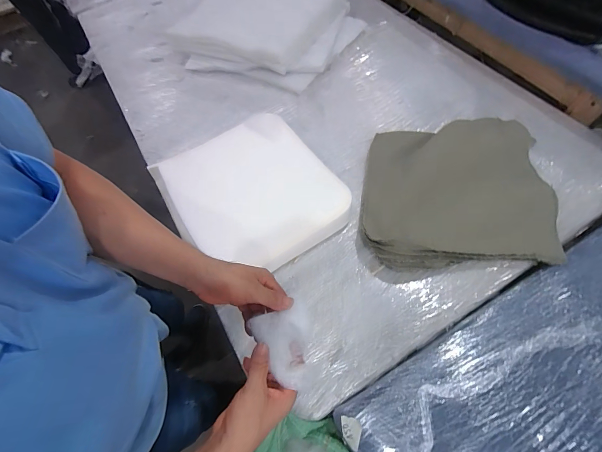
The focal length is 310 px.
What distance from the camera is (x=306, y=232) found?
0.774 meters

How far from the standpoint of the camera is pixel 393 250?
0.702 meters

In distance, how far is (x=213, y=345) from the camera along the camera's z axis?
1297mm

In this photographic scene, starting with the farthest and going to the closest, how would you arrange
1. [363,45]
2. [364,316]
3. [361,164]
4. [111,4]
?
[111,4]
[363,45]
[361,164]
[364,316]

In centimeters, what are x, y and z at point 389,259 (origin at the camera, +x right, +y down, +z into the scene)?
(20.1, 7.7, 70.7)

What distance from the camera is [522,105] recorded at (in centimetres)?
100.0

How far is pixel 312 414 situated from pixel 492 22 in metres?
1.361

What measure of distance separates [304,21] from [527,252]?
1137mm

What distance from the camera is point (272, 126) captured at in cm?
96.4

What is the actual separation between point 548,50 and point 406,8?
0.619m

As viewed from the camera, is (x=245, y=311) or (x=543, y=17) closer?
(x=245, y=311)

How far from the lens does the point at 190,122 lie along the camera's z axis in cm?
108.7

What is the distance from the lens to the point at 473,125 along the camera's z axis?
0.903 m

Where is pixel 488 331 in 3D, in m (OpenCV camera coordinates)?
(0.398, 0.224, 0.659)

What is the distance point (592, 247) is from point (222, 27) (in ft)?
4.763

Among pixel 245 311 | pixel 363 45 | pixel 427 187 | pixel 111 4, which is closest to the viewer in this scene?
pixel 245 311

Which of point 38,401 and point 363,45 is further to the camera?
point 363,45

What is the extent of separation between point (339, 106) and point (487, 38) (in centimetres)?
61.1

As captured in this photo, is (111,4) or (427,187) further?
(111,4)

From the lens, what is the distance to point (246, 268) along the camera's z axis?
17.81 inches

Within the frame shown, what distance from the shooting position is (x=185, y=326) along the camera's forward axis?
1.329 metres

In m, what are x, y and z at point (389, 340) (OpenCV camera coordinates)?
(0.192, 0.247, 0.670)

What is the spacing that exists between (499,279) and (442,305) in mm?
156
